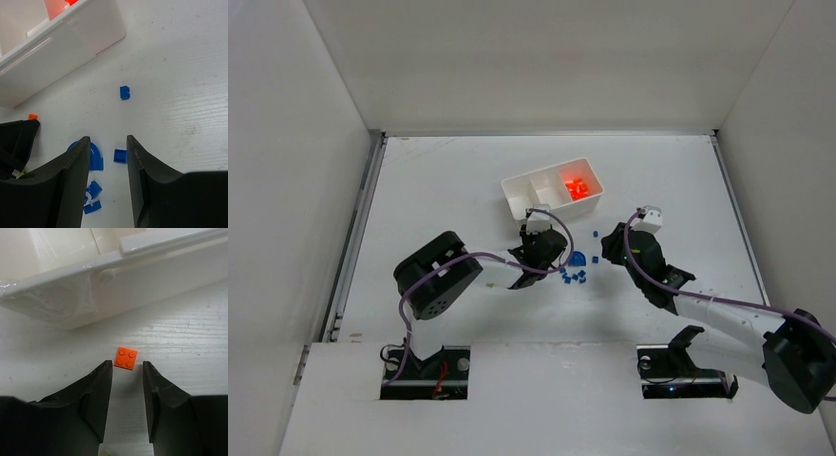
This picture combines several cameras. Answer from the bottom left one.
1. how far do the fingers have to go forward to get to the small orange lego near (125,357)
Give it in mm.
8 millimetres
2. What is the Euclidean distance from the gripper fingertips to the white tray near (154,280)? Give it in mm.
69 millimetres
